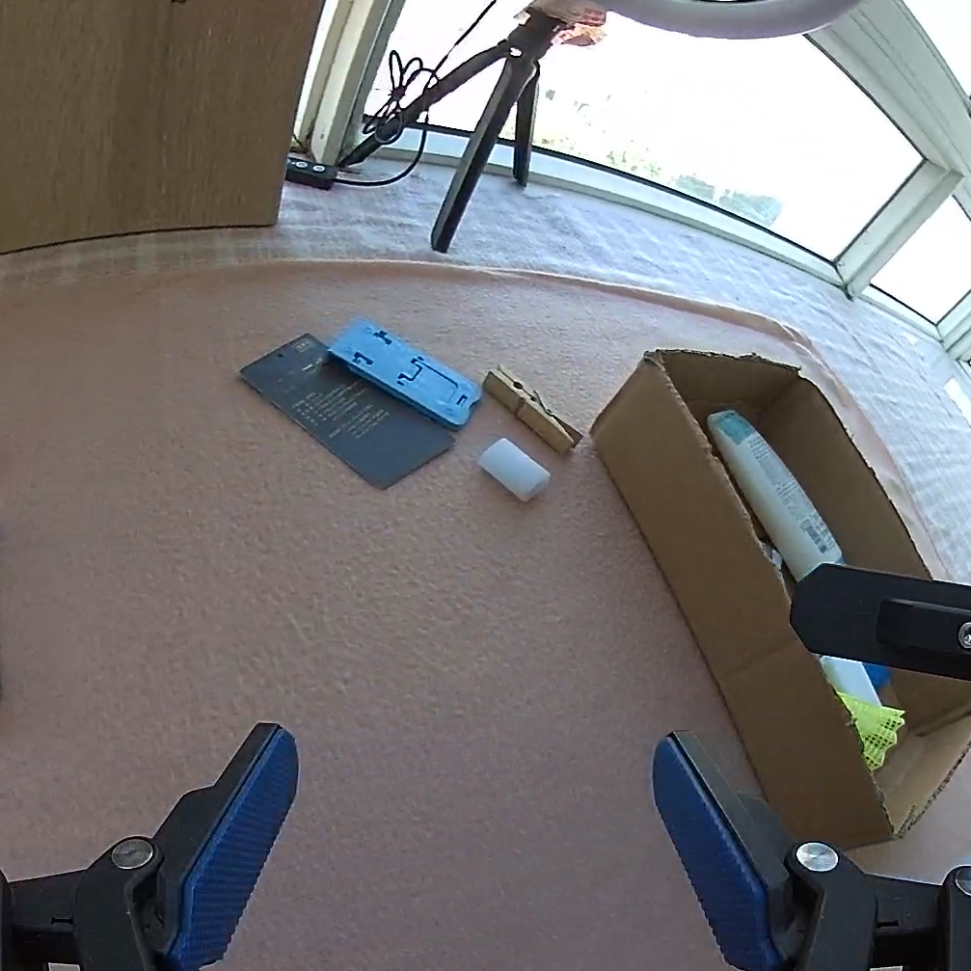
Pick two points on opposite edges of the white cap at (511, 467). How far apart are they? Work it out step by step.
Real size ≈ 3.3 cm
Edge pixels: (487, 448), (542, 492)
Size in the image = √((542 − 487)² + (492 − 448)²) = 70 px
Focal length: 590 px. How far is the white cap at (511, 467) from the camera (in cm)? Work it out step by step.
Distance from the camera = focal length × real size / size in the image = 590 × 3.3 / 70 = 27.8 cm
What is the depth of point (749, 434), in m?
0.320
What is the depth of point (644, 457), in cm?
27.8
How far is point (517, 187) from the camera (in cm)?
47.2
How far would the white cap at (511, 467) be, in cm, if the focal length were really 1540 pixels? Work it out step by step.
Distance from the camera = focal length × real size / size in the image = 1540 × 3.3 / 70 = 72.6 cm
